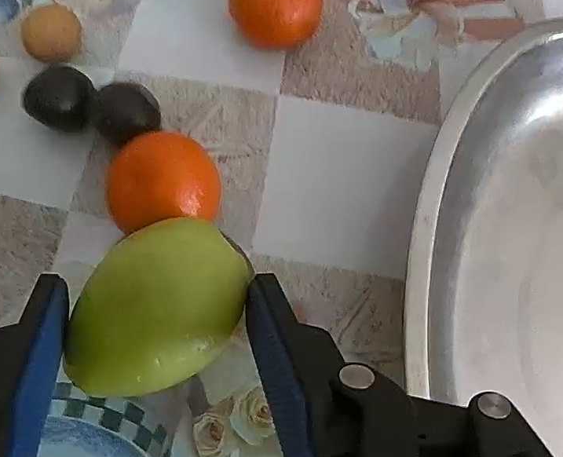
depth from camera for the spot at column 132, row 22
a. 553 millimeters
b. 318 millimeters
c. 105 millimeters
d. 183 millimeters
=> d
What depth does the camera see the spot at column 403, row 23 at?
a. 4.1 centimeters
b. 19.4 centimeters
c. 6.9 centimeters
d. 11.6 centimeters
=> b
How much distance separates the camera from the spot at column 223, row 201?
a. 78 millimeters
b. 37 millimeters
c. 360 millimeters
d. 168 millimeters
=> d
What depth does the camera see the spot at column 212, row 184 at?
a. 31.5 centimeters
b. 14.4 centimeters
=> b
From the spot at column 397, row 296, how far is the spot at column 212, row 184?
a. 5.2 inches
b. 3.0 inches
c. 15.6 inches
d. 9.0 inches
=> b
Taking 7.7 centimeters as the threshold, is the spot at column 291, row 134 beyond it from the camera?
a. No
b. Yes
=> b
